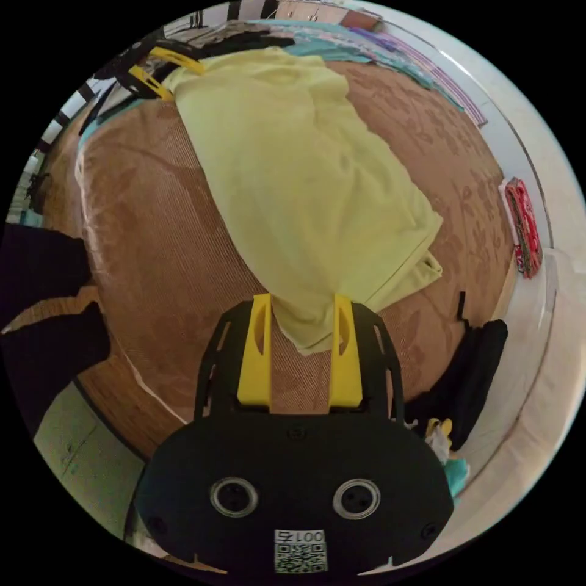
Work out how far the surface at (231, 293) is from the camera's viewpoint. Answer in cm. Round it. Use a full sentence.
Relative to the camera, the surface at (231, 293) sits at a depth of 18 cm.

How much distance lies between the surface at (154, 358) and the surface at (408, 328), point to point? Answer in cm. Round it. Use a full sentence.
Taking depth into account, the surface at (154, 358) and the surface at (408, 328) are 38 cm apart.

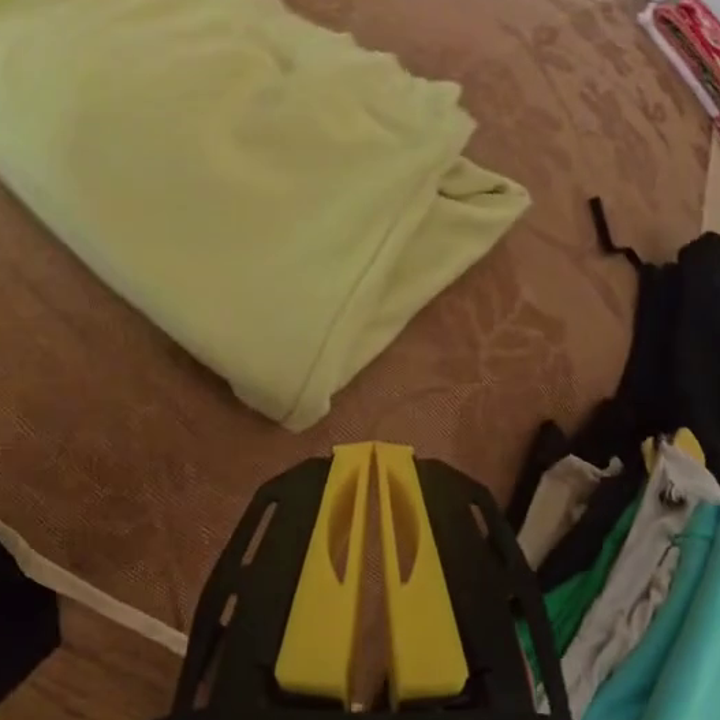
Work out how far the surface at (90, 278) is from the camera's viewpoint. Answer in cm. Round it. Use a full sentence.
Relative to the camera, the surface at (90, 278) sits at a depth of 21 cm.

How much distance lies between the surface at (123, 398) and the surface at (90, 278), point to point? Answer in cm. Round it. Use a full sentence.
Taking depth into account, the surface at (123, 398) and the surface at (90, 278) are 8 cm apart.

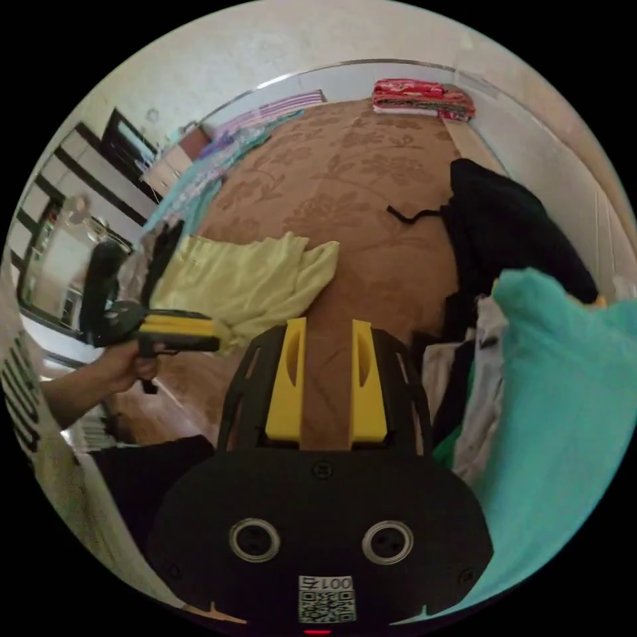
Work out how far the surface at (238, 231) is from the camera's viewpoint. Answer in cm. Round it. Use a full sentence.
Relative to the camera, the surface at (238, 231) sits at a depth of 51 cm.

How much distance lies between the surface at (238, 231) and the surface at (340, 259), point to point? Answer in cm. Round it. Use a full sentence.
Taking depth into account, the surface at (238, 231) and the surface at (340, 259) are 37 cm apart.

